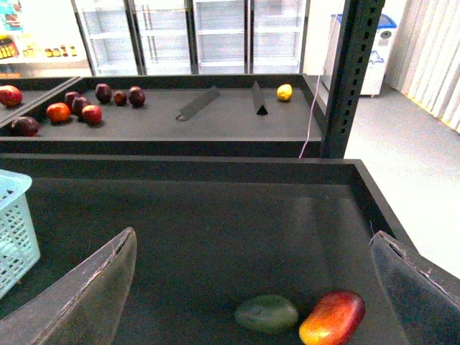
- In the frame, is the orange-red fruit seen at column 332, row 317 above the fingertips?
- no
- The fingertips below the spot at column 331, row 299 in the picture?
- no
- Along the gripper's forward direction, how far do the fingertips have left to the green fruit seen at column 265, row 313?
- about 21.2 cm
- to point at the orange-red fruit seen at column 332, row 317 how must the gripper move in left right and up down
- right by 15.3 cm; down by 34.8 cm
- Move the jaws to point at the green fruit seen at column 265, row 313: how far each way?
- right by 4.8 cm; down by 35.2 cm
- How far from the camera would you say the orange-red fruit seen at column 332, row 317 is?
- about 44.8 cm
